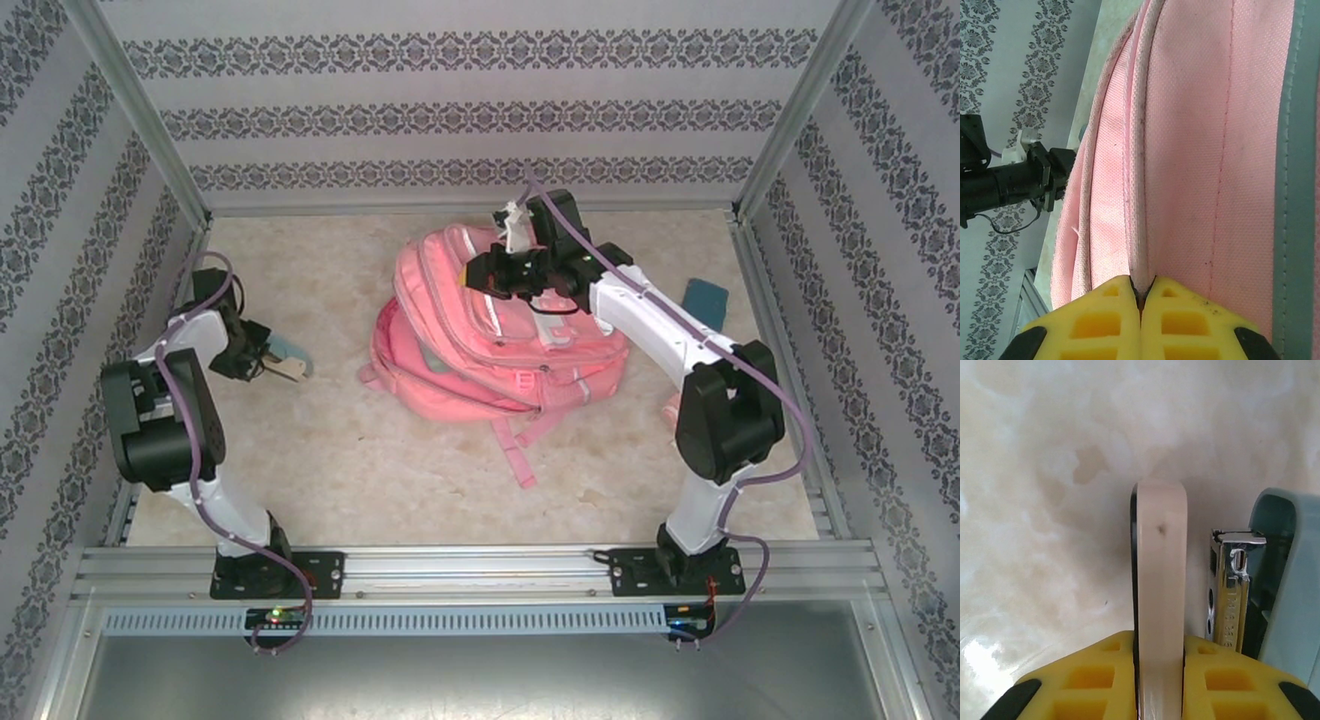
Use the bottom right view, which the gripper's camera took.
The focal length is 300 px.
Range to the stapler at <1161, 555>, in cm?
The stapler at <1161, 555> sits about 7 cm away.
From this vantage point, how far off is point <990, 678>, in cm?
That's 11 cm.
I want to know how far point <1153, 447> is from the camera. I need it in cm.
The camera is 10 cm from point <1153, 447>.
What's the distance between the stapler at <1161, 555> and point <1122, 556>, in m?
My estimate is 0.04 m.
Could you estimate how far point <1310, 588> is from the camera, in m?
Looks like 0.08 m.
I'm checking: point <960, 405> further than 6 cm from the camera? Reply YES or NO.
YES
